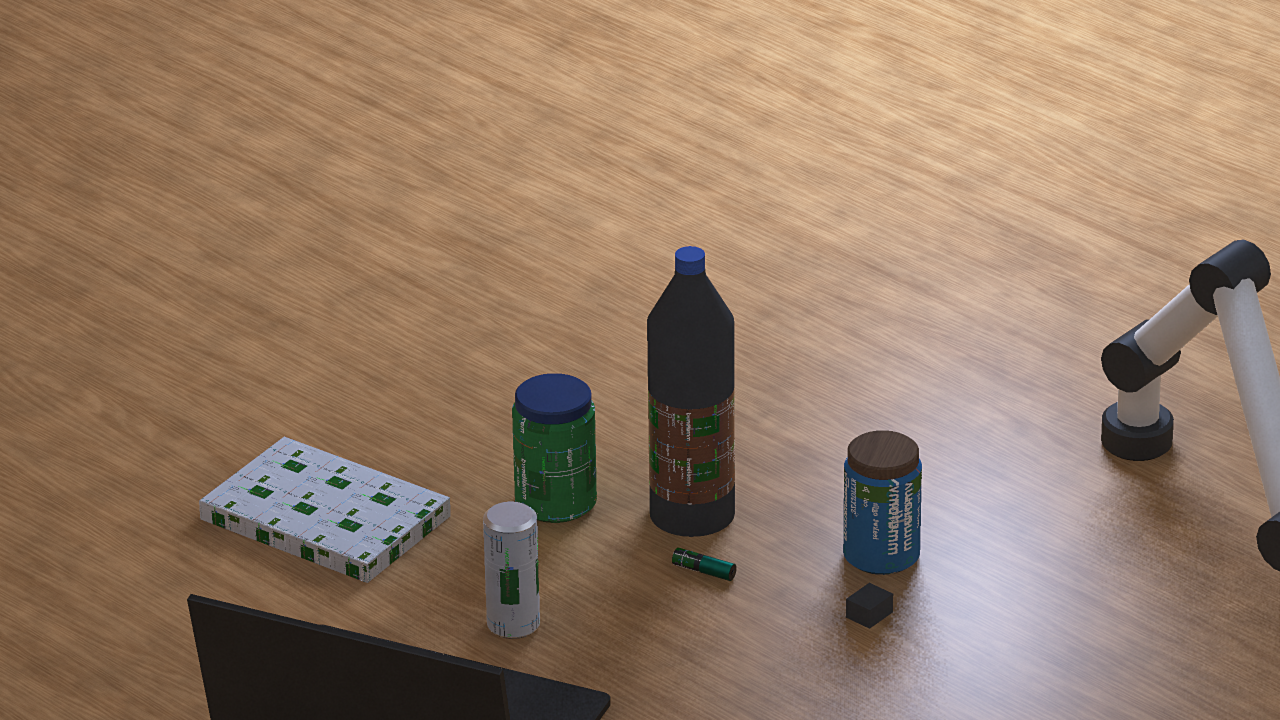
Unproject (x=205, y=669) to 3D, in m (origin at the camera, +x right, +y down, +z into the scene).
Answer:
(-0.411, 0.293, 4.646)

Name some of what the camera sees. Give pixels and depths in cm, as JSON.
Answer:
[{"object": "bottle", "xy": [691, 403], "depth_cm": 494.1}, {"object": "jar", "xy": [882, 502], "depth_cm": 491.0}]

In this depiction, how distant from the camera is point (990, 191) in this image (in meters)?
5.62

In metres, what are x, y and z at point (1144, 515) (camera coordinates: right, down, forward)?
(0.519, 0.160, 5.049)

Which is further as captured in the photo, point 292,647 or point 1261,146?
point 1261,146

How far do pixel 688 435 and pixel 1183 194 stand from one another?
0.90m

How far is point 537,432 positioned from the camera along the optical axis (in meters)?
4.99

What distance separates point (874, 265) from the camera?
5.48 metres

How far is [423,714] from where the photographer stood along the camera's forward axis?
456.0cm

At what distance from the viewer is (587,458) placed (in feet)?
16.48

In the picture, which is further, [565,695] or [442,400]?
[442,400]

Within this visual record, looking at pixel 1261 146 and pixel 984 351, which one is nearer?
pixel 984 351

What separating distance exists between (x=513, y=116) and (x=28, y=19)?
0.65 meters

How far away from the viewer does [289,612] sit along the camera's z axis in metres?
4.92

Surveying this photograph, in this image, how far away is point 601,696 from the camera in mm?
4772

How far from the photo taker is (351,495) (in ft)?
16.59

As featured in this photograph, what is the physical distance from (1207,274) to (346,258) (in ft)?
3.48

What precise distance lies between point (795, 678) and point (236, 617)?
1.917 ft
